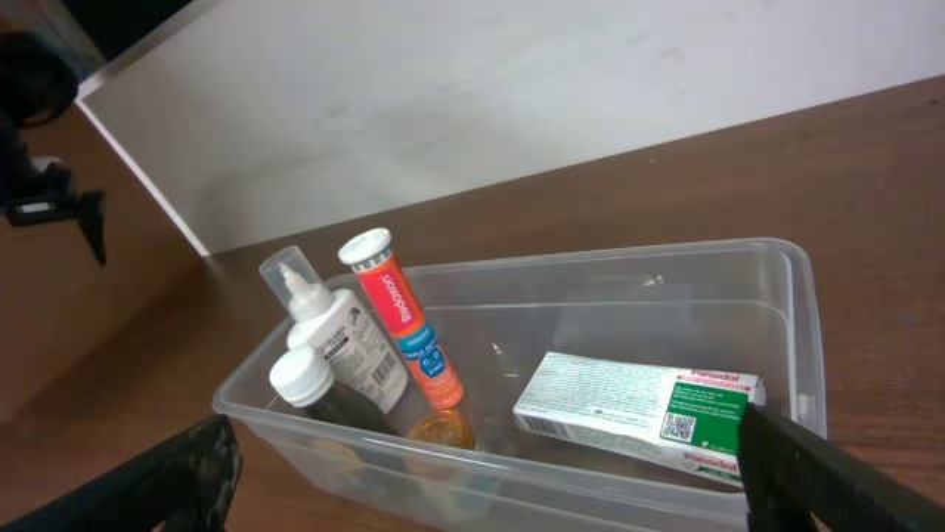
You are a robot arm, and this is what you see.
true width of the white cap at (300, 374) - 3.2 cm
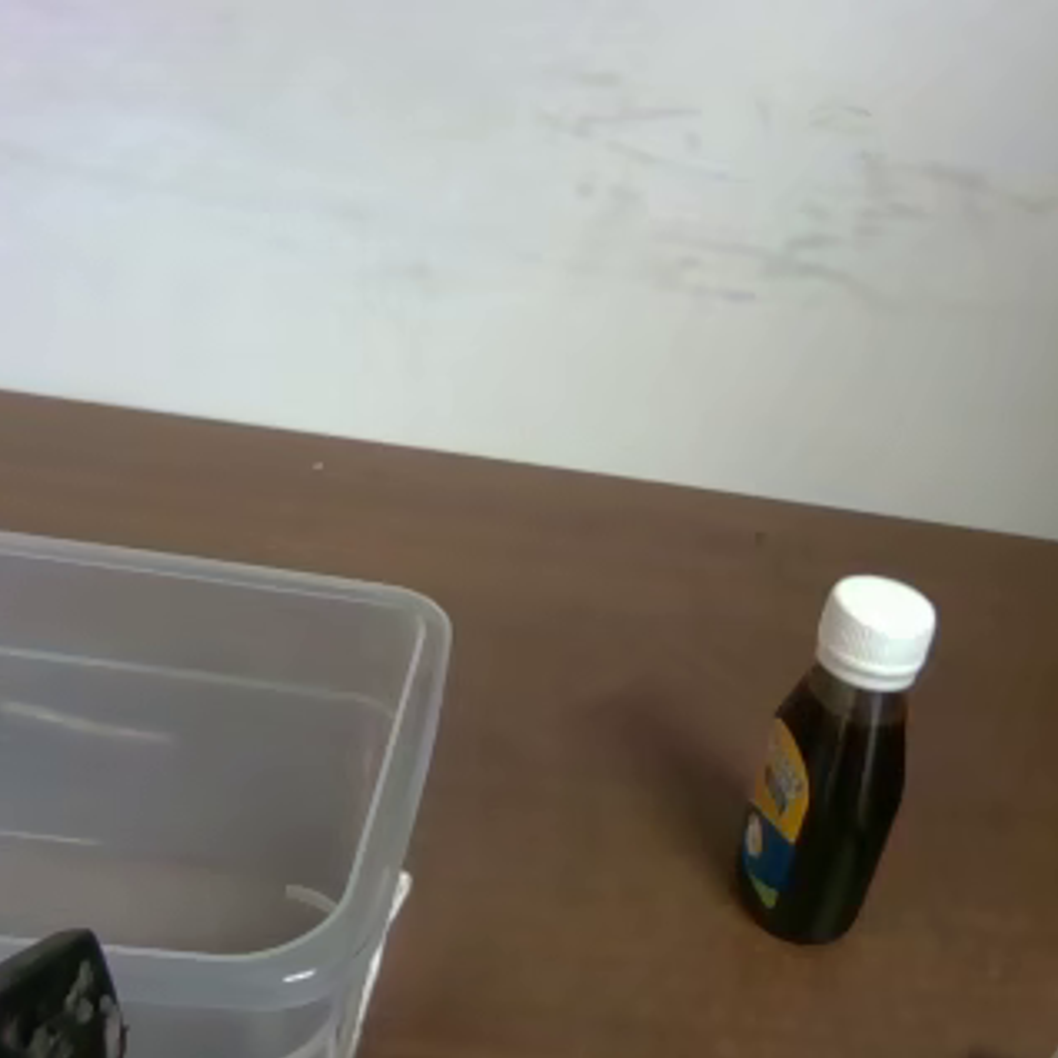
true width of the dark bottle at (823, 813) - 3.9 cm
